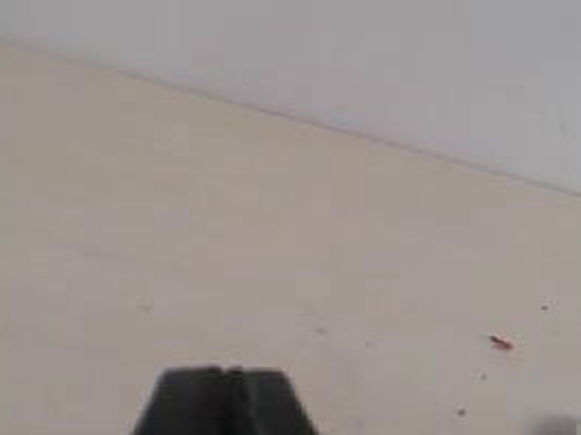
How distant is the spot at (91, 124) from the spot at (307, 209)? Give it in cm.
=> About 13.6 cm.
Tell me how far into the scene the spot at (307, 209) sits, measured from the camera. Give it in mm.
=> About 612 mm.
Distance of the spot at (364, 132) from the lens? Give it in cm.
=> About 71.9 cm.
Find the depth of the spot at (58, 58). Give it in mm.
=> About 686 mm.
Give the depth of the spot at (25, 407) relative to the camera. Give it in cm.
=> About 41.3 cm.
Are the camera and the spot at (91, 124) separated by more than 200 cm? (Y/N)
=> N.
